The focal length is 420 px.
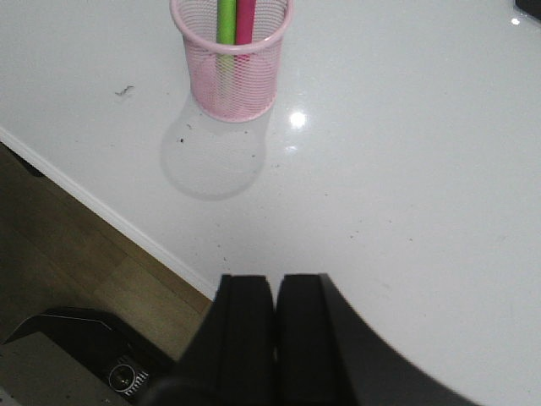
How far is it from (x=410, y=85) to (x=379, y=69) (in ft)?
0.111

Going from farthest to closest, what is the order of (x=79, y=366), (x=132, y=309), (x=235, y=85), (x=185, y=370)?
(x=132, y=309), (x=79, y=366), (x=235, y=85), (x=185, y=370)

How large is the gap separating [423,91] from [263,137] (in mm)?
166

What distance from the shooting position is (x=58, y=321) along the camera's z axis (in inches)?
38.18

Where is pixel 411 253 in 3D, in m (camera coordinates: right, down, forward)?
(0.118, 0.050, 0.345)

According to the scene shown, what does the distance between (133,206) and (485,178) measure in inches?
12.13

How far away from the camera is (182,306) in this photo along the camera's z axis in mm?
1074

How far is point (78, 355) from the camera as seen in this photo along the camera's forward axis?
0.929m

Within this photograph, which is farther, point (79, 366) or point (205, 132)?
point (79, 366)

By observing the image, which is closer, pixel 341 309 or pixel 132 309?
pixel 341 309

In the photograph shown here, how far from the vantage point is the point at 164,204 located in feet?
1.147

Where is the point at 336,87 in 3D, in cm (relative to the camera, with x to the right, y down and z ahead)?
(6.6, -10.2, 40.4)

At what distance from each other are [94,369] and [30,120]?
0.715 metres

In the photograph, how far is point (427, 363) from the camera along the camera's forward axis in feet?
1.026

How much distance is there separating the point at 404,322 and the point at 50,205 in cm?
109.1

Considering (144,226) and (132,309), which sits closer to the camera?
(144,226)

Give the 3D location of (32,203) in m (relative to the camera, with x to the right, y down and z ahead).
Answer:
(-0.647, 0.028, 1.156)

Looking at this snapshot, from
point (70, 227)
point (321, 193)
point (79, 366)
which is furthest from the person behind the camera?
point (70, 227)

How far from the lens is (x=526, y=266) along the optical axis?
0.345 meters

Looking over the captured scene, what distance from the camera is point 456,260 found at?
34.4 centimetres

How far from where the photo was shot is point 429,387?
6.8 centimetres

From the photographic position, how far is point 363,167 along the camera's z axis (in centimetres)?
37.3

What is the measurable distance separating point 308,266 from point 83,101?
250mm
